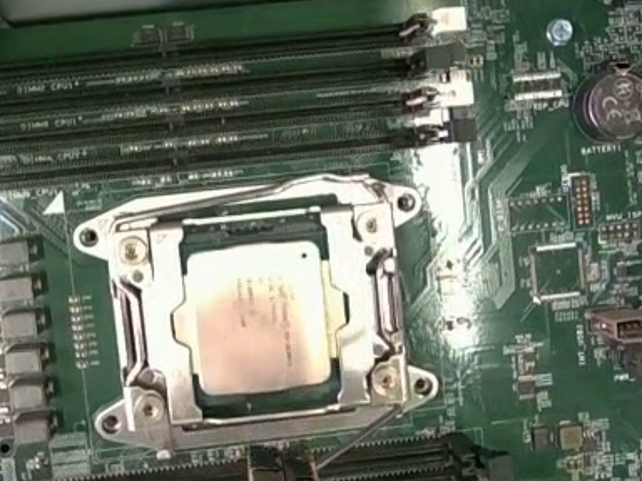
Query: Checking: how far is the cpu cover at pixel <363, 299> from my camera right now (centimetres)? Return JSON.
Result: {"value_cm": 19.6}
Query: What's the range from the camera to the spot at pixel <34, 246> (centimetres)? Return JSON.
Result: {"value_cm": 18.5}
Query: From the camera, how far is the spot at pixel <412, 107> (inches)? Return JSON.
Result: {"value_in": 7.7}
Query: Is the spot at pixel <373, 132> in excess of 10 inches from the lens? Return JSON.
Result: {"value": false}
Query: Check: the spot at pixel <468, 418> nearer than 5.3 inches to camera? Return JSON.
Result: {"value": false}
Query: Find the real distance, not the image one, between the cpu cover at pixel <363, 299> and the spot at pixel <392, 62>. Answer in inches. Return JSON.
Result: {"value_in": 2.7}
